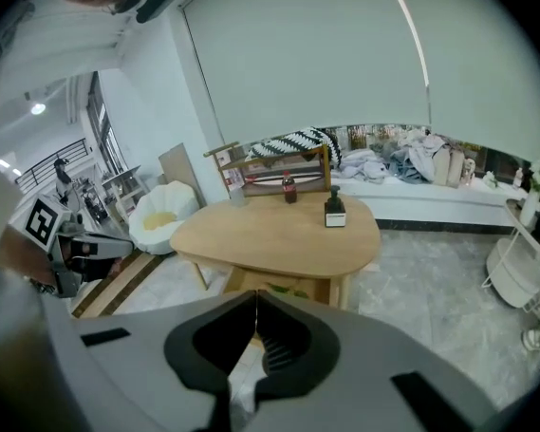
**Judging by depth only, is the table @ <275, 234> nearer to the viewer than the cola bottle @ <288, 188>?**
Yep.

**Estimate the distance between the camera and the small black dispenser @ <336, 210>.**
Approximately 45.3 centimetres.

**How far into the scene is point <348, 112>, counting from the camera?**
Approximately 82.2 centimetres.

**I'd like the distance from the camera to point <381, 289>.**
Approximately 63.1 centimetres.

